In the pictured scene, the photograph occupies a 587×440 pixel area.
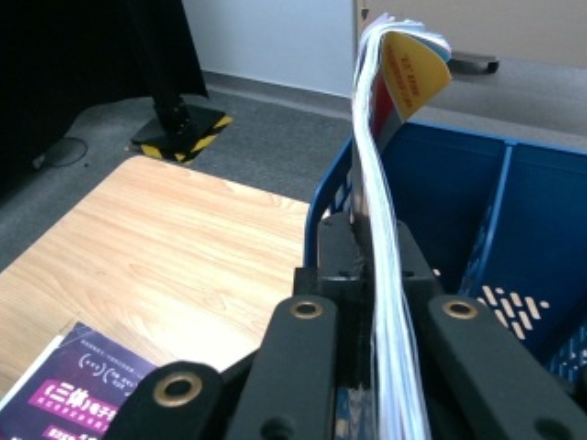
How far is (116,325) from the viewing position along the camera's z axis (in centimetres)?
48.5

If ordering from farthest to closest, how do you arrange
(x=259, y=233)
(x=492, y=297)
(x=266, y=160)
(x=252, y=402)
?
(x=266, y=160) → (x=259, y=233) → (x=492, y=297) → (x=252, y=402)

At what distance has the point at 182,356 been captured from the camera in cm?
44.8

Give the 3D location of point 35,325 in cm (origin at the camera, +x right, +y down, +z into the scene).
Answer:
(-30.9, 12.7, 50.0)

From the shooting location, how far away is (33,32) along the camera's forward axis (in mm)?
1449

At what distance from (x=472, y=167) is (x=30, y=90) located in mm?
1741

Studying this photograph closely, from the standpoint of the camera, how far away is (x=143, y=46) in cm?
143.5

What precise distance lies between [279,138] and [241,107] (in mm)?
310

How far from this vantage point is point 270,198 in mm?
586

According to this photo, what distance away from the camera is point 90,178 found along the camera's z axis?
1639mm

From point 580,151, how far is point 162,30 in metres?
1.539

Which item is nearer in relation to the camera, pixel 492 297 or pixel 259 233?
pixel 492 297

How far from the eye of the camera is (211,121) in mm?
1768

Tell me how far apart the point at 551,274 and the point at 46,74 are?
1793 mm

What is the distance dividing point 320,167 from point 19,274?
108.8 cm

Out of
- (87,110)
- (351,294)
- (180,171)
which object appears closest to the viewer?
(351,294)

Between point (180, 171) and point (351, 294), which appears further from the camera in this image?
point (180, 171)

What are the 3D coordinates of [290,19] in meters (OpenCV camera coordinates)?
(-0.008, -0.765, 1.515)

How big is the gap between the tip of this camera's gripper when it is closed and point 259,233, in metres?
0.439

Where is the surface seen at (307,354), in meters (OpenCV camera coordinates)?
(0.002, 0.020, 0.059)

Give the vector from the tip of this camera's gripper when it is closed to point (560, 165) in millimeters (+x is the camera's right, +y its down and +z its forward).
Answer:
(125, -35, 90)

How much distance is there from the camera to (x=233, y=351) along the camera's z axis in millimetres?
443

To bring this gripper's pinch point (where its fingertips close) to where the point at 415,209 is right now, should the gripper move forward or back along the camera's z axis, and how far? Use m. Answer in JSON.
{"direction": "forward", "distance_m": 0.158}

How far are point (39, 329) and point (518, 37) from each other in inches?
56.31

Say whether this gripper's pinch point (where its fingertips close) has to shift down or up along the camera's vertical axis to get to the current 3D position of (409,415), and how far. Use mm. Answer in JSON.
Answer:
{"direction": "down", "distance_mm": 23}

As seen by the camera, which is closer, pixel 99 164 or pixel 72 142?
pixel 99 164

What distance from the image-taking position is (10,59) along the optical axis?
1421 millimetres
